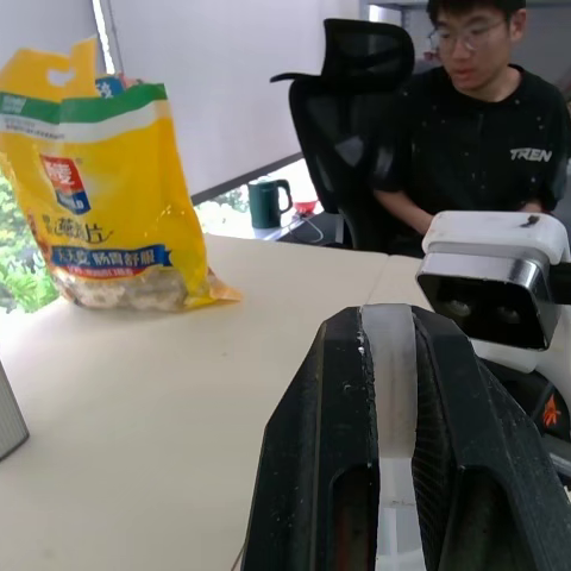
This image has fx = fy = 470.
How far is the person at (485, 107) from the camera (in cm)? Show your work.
True span ≈ 41.1 cm
Endpoints: (365, 129), (561, 94)
Span in the image = √((561 - 365)² + (129 - 94)²) = 199 px
Distance = focal length · true span / span in the image = 470 · 41.1 / 199 = 97.1 cm
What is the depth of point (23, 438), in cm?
38.1
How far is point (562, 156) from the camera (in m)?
0.946
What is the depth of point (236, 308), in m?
0.574
